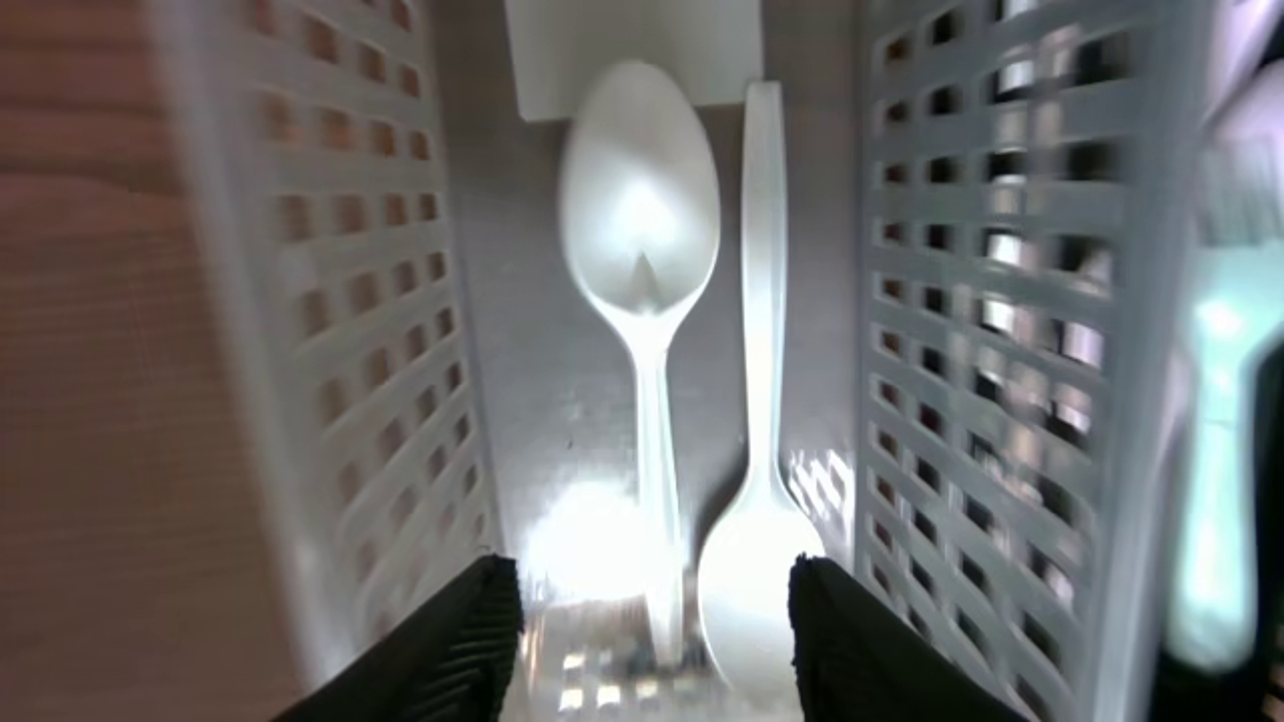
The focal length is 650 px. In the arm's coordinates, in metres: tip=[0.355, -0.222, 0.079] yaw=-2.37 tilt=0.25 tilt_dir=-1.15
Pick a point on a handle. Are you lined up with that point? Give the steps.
Handle: at (657, 478)
Going straight down, the gripper lands at: (616, 413)
Offset right in the picture ≈ 0.012 m
Offset up in the picture ≈ -0.020 m
Picture right, in the arm's axes = (cos(yaw), sin(yaw)) = (cos(-2.37), sin(-2.37)) = (-0.717, -0.697)
Picture up, in the arm's axes = (-sin(yaw), cos(yaw)) = (0.697, -0.717)
Move = offset right × picture right + offset up × picture up = 0.012 × (-0.717, -0.697) + (-0.020) × (0.697, -0.717) = (-0.023, 0.006) m
New position = tip + move = (0.355, -0.222) + (-0.023, 0.006) = (0.332, -0.216) m
Distance to move = √((-0.023)² + 0.006²) = 0.024 m
Lined up (within 0.02 m)? 0.024 ≥ 0.02, so no
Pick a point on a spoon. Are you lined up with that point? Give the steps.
Spoon: at (638, 179)
Going straight down, the gripper lands at: (616, 413)
Offset right in the picture ≈ 0.006 m
Offset up in the picture ≈ 0.062 m
Picture right, in the arm's axes = (cos(yaw), sin(yaw)) = (cos(-2.37), sin(-2.37)) = (-0.717, -0.697)
Picture up, in the arm's axes = (-sin(yaw), cos(yaw)) = (0.697, -0.717)
Move = offset right × picture right + offset up × picture up = 0.006 × (-0.717, -0.697) + 0.062 × (0.697, -0.717) = (0.039, -0.049) m
New position = tip + move = (0.355, -0.222) + (0.039, -0.049) = (0.394, -0.271) m
Distance to move = √(0.039² + (-0.049)²) = 0.063 m
Lined up (within 0.02 m)? 0.063 ≥ 0.02, so no
